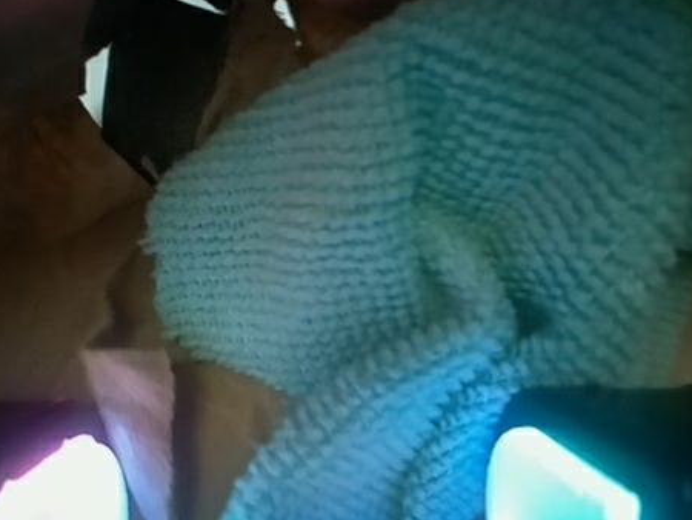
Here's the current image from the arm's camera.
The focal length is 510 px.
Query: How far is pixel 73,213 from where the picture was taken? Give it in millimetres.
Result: 88 mm
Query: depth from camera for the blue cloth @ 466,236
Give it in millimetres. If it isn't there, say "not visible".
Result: 60 mm
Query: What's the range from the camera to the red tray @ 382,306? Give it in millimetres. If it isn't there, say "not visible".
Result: not visible
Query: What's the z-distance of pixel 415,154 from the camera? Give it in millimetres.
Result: 57 mm
